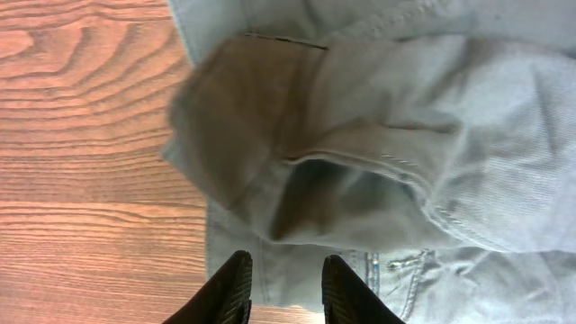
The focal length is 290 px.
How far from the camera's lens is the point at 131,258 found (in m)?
0.247

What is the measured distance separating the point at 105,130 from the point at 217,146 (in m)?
0.109

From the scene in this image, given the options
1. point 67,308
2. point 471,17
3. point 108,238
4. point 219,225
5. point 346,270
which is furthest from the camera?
point 67,308

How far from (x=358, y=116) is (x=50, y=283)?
1.064ft

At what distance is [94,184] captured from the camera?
219mm

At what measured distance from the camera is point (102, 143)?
20.3 centimetres

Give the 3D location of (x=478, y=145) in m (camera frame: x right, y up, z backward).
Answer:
(0.082, 0.008, -0.125)

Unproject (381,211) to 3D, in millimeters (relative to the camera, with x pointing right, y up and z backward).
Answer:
(43, -22, -135)

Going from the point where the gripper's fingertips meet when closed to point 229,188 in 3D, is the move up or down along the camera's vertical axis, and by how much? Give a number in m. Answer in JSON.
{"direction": "up", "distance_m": 0.022}

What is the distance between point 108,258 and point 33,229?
0.222 ft

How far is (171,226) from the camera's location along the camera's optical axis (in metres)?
0.226

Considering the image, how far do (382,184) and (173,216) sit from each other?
0.527 ft

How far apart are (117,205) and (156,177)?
0.046 m

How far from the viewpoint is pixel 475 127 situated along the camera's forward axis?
125 mm

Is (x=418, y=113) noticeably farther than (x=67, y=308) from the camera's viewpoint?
No

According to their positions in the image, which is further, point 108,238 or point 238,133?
point 108,238

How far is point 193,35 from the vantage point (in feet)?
0.524

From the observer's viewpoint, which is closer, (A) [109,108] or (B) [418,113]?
(B) [418,113]

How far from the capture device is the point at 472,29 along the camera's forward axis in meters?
0.127

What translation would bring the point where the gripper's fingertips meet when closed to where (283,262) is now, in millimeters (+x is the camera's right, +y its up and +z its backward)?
(-2, -28, -87)

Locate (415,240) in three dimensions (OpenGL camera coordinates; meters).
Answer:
(0.059, -0.037, -0.137)

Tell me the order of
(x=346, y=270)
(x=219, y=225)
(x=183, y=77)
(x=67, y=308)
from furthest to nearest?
(x=67, y=308)
(x=219, y=225)
(x=183, y=77)
(x=346, y=270)

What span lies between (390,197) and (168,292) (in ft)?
0.727

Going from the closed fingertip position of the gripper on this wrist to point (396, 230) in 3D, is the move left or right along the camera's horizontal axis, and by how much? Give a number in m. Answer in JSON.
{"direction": "right", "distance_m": 0.051}

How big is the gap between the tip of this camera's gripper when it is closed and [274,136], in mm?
62

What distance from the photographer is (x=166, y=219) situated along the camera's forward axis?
22.4 centimetres

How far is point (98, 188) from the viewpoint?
22.0 centimetres
